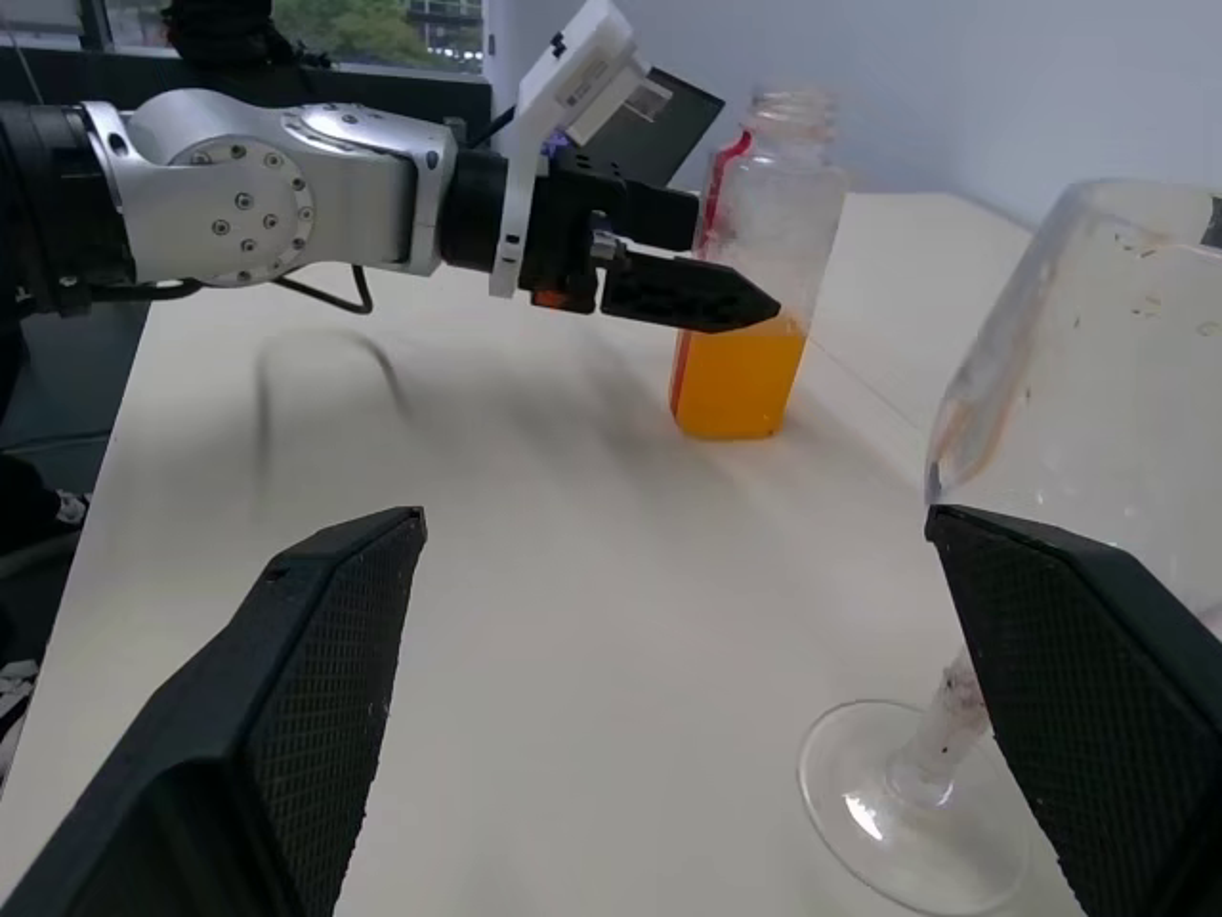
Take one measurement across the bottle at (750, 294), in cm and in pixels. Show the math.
Actual span: about 15.8 cm
Opposite edges: (717, 437), (799, 90)
Span in the image = sqrt((799 - 717)^2 + (437 - 90)^2) = 357 px
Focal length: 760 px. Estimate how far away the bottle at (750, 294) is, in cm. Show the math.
Depth = focal length * actual span / span in the image = 760 * 15.8 / 357 = 33.6 cm
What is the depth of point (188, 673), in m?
0.06
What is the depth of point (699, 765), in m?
0.23
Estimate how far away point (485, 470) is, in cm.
33.2
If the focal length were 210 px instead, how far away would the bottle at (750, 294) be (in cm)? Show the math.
Depth = focal length * actual span / span in the image = 210 * 15.8 / 357 = 9.3 cm
